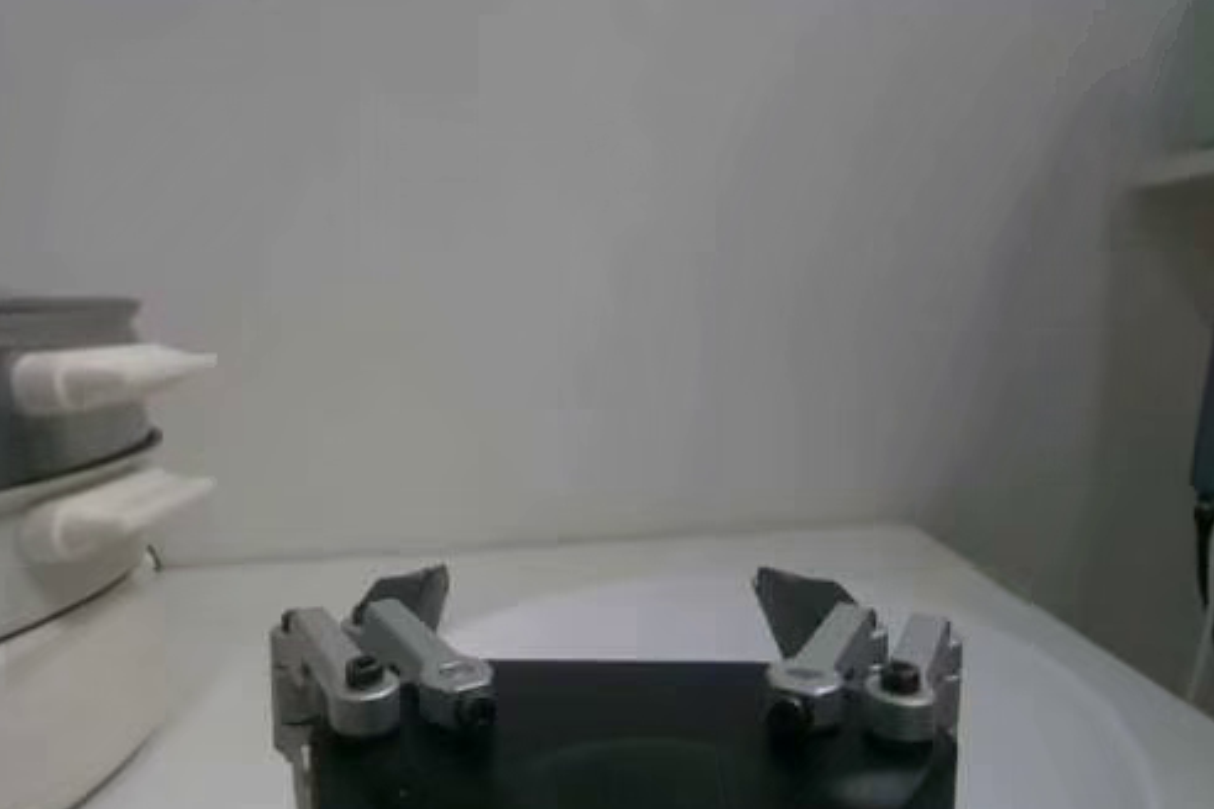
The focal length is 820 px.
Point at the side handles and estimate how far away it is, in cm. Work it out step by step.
Position in the image: (114, 376)
Edge pixels: (13, 386), (202, 371)
Apparent size = sqrt((202 - 13)^2 + (386 - 371)^2) = 190 px
Real size ≈ 7.6 cm
Depth = focal length * real size / apparent size = 820 * 7.6 / 190 = 32.8 cm
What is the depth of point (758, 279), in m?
0.64
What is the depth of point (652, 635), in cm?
47.2
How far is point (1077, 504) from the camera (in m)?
0.69
